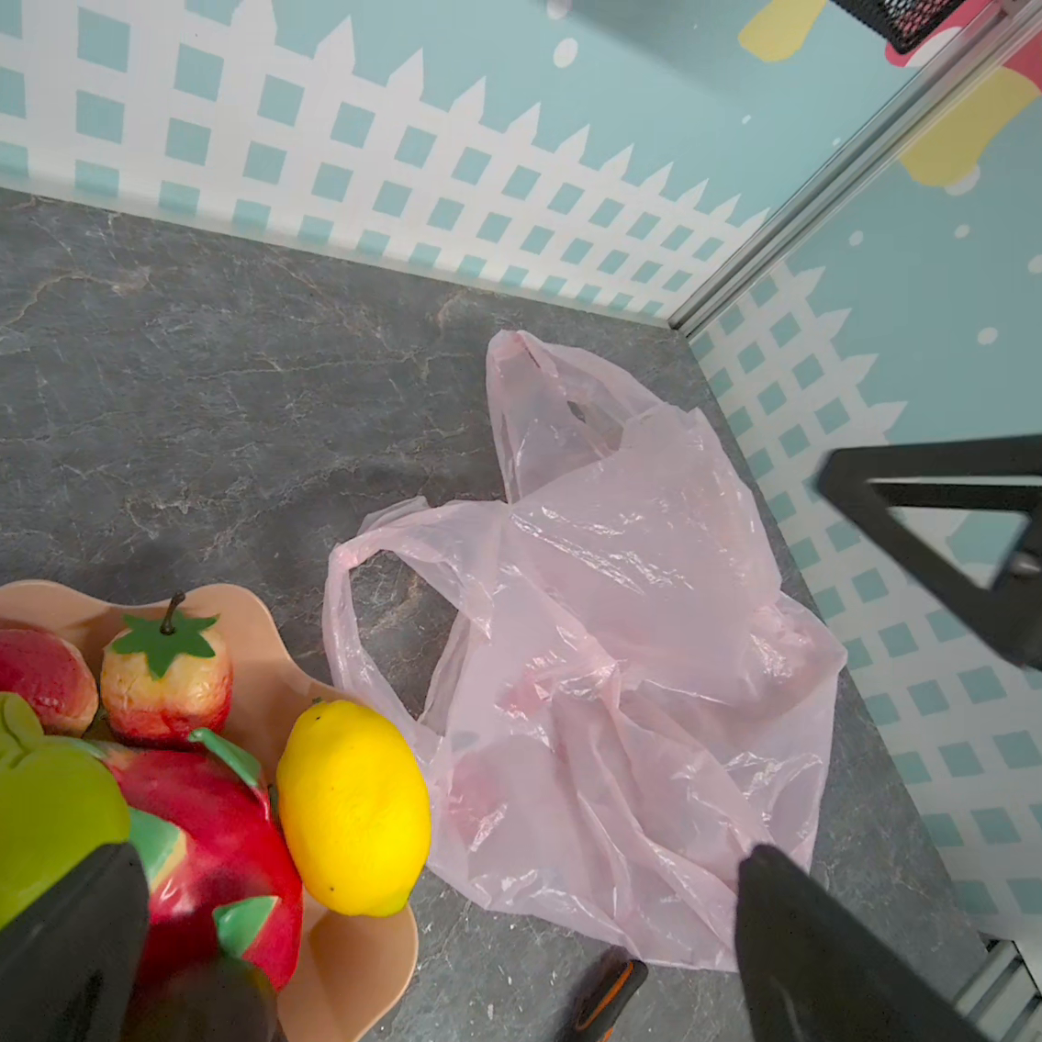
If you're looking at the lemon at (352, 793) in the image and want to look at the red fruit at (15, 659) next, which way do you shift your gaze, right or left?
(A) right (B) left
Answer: B
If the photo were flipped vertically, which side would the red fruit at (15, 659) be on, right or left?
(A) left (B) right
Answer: A
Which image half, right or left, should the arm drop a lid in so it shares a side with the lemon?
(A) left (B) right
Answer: A
